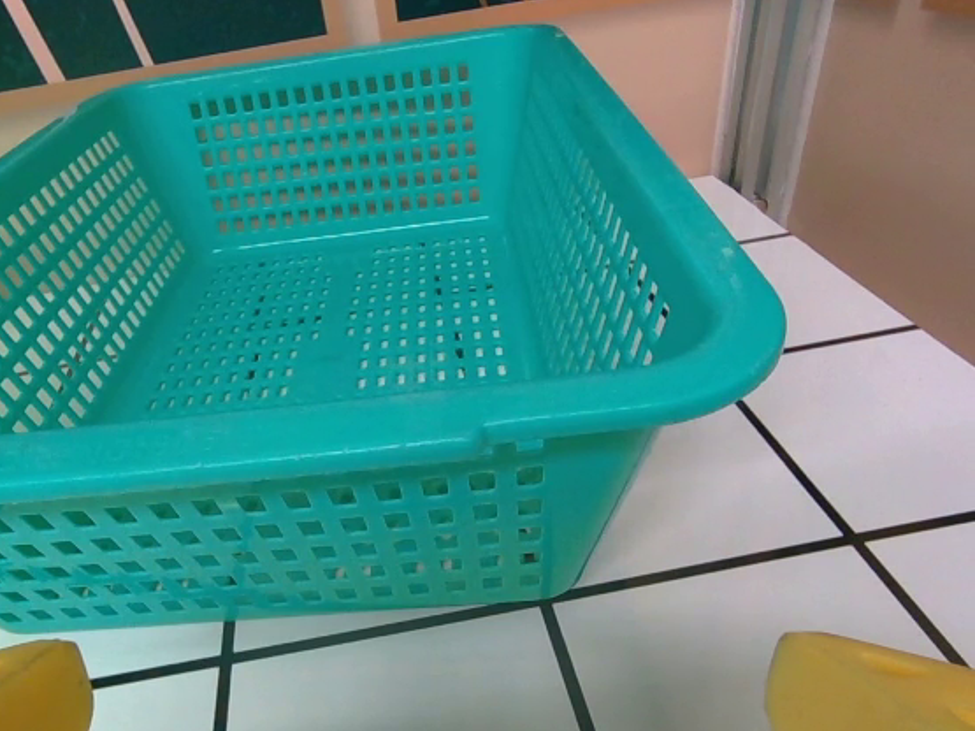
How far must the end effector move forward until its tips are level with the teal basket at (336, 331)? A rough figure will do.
27 centimeters.
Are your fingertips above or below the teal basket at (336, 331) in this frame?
Below.
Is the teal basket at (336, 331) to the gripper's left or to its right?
Left.
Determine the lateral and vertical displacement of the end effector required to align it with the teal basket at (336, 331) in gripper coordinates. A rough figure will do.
Left: 4 centimeters / down: 5 centimeters.
